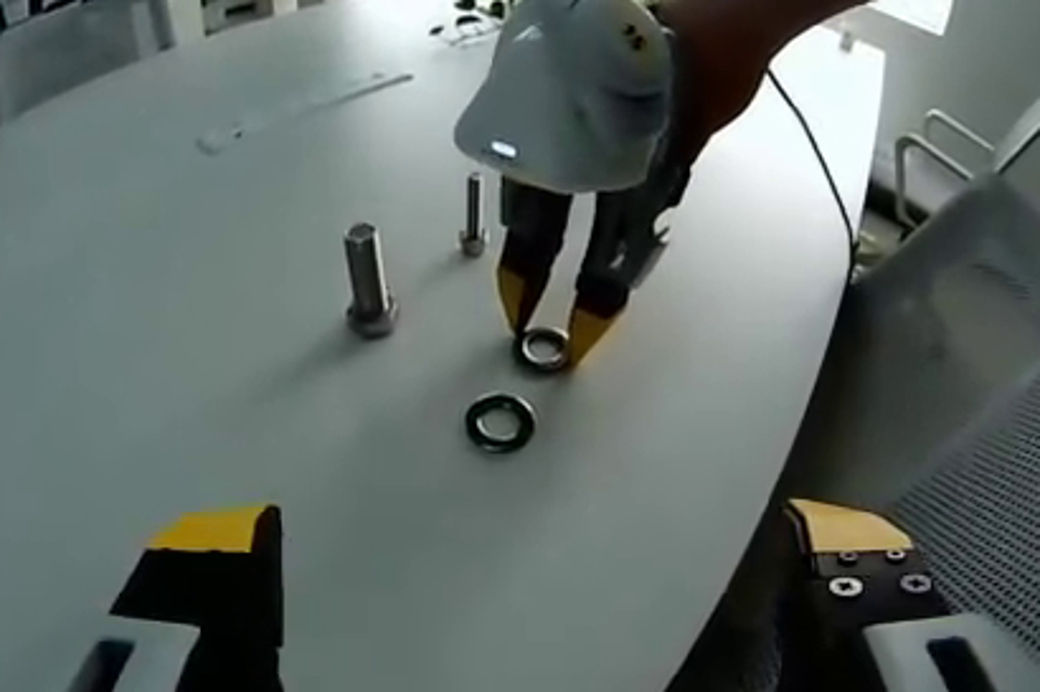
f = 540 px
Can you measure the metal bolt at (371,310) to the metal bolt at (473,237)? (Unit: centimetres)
9.9
